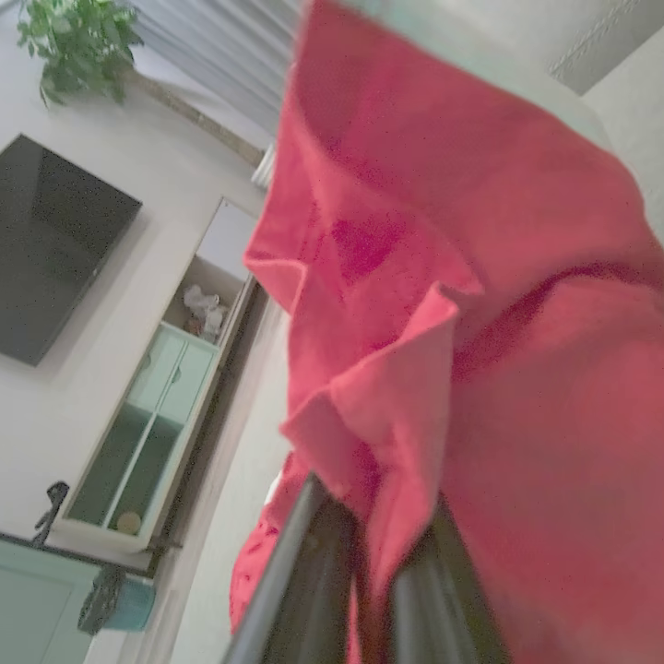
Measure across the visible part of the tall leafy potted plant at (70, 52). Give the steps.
Physical size ≈ 60.5 cm
Edges: (29, 52), (131, 52)
Size in pixels = 131 - 29 = 102 px
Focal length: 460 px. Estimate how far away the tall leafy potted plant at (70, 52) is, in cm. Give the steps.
Distance from the camera = focal length · physical size / size in pixels = 460 · 60.5 / 102 = 272.8 cm
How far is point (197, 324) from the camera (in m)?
2.635
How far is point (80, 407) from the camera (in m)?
2.155
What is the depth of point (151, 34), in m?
3.331
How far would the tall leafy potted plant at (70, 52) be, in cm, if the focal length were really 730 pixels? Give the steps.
Distance from the camera = focal length · physical size / size in pixels = 730 · 60.5 / 102 = 433.0 cm
